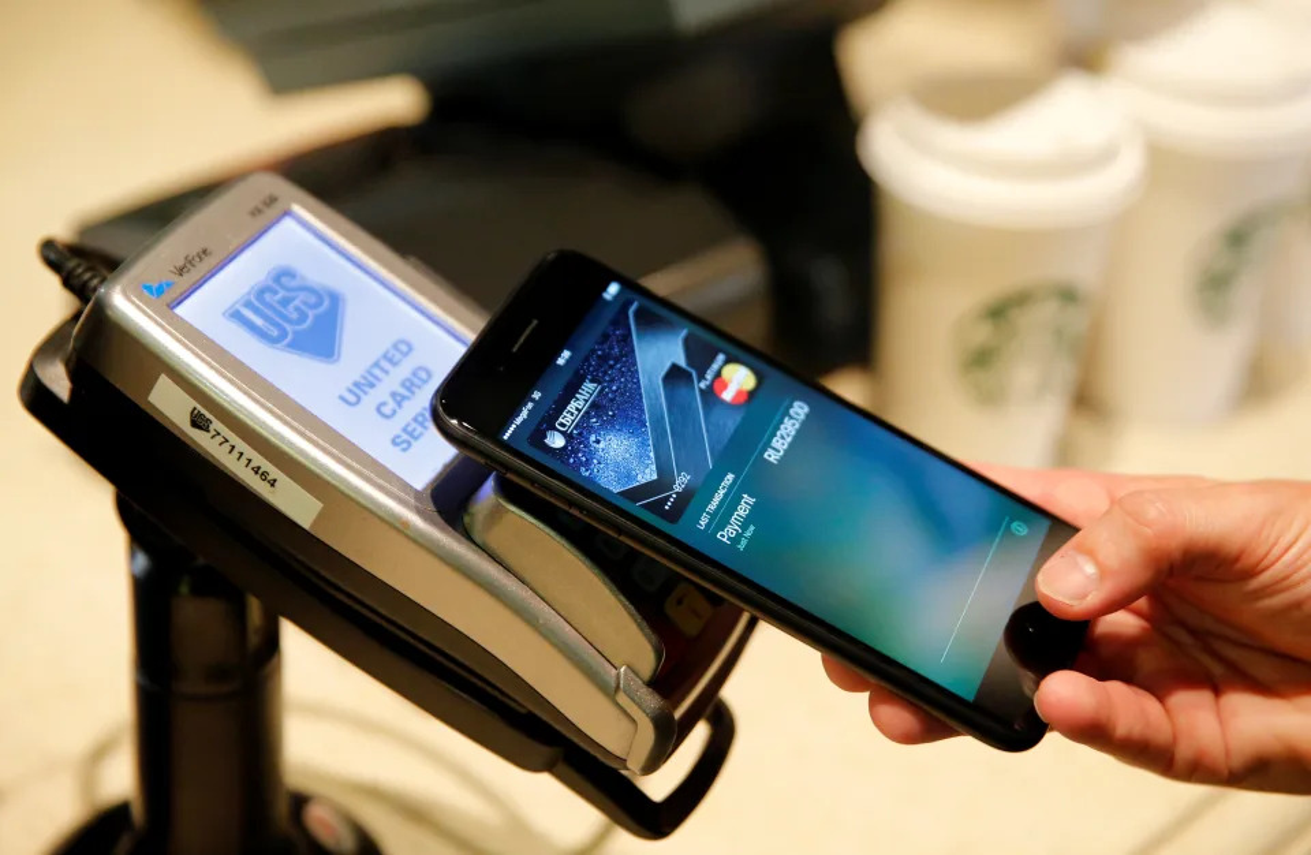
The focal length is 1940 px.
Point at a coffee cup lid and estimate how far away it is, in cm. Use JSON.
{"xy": [1007, 150], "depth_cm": 57.1}
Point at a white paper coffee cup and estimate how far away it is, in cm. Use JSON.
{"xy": [992, 253], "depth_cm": 57.9}
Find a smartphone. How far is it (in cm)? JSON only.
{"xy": [766, 492], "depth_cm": 41.9}
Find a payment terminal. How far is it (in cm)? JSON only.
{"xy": [373, 492], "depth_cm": 37.9}
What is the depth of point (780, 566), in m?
0.41
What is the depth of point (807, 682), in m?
0.56
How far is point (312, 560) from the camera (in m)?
0.38
